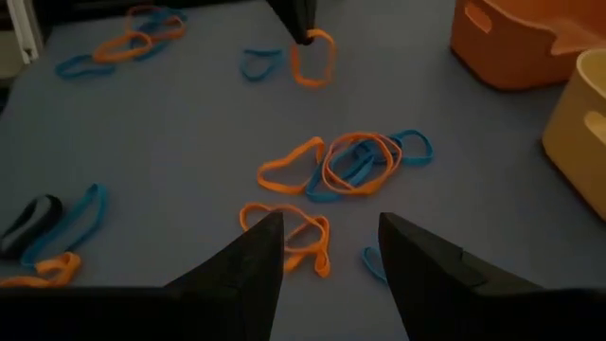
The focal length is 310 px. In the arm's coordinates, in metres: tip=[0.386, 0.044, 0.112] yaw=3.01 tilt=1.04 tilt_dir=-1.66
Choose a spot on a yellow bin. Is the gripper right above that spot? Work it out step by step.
Yellow bin: pixel (575, 131)
Where the gripper would land: (336, 313)
Error right in the image ≈ 0.190 m
Error up in the image ≈ 0.117 m
Image right, in the arm's axes = (cos(yaw), sin(yaw)) = (cos(3.01), sin(3.01)) = (-0.991, 0.131)
Image up, in the arm's axes = (-sin(yaw), cos(yaw)) = (-0.131, -0.991)
Move = error right · image right + error up · image up = 0.190 · (-0.991, 0.131) + 0.117 · (-0.131, -0.991) = (-0.204, -0.091) m
Goal = tip + move = (0.386, 0.044) + (-0.204, -0.091) = (0.182, -0.047) m
Length of the move = √((-0.204)² + (-0.091)²) = 0.223 m
Lined up (within 0.02 m)? 0.223 ≥ 0.02, so no
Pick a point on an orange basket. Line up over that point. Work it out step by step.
Orange basket: pixel (521, 39)
Where the gripper would land: (336, 313)
Error right in the image ≈ 0.182 m
Error up in the image ≈ 0.216 m
Image right, in the arm's axes = (cos(yaw), sin(yaw)) = (cos(3.01), sin(3.01)) = (-0.991, 0.131)
Image up, in the arm's axes = (-sin(yaw), cos(yaw)) = (-0.131, -0.991)
Move = error right · image right + error up · image up = 0.182 · (-0.991, 0.131) + 0.216 · (-0.131, -0.991) = (-0.209, -0.190) m
Goal = tip + move = (0.386, 0.044) + (-0.209, -0.190) = (0.177, -0.146) m
Length of the move = √((-0.209)² + (-0.190)²) = 0.282 m
Lined up already (within 0.02 m)? 0.282 ≥ 0.02, so no
